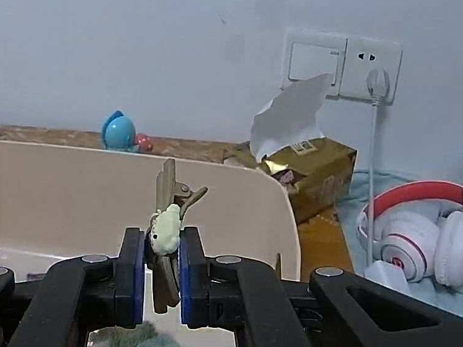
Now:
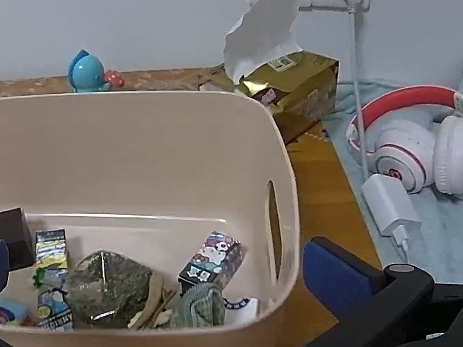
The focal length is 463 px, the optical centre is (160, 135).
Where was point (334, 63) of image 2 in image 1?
[353, 152]
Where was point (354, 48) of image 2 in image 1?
[373, 139]
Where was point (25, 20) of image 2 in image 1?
[67, 73]
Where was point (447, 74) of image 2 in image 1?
[460, 170]
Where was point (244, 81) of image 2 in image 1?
[266, 160]
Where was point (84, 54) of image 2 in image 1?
[119, 114]
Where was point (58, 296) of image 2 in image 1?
hidden
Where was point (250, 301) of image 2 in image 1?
out of view
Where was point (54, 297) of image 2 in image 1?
hidden
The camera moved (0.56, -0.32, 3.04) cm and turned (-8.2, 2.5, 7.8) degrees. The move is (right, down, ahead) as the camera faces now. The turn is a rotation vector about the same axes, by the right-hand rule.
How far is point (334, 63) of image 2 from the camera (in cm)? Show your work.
Same point in image 1: (353, 152)
Lens distortion: too large to triangulate
Depth ~ 49.1 cm
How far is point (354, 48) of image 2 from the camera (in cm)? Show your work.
Same point in image 1: (373, 139)
Lens distortion: too large to triangulate
Depth ~ 62.6 cm
